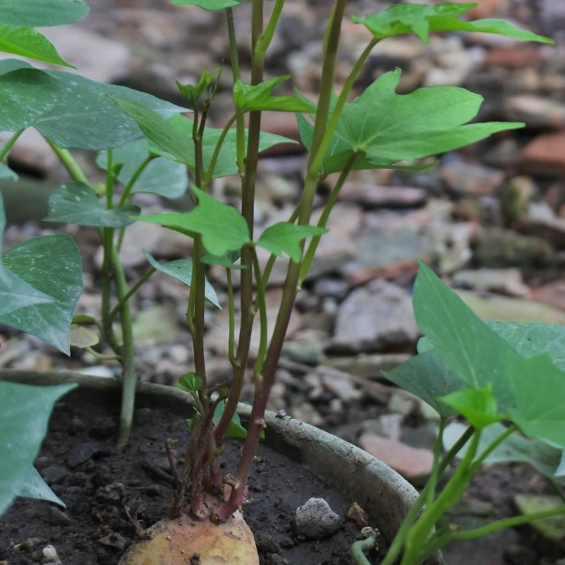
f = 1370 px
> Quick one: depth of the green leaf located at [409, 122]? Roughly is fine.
Depth: 0.60 m.
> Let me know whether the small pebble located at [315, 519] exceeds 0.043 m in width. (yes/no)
no
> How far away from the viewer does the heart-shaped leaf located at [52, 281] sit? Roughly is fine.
Its depth is about 0.64 m.
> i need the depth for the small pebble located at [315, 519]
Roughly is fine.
About 0.69 m.
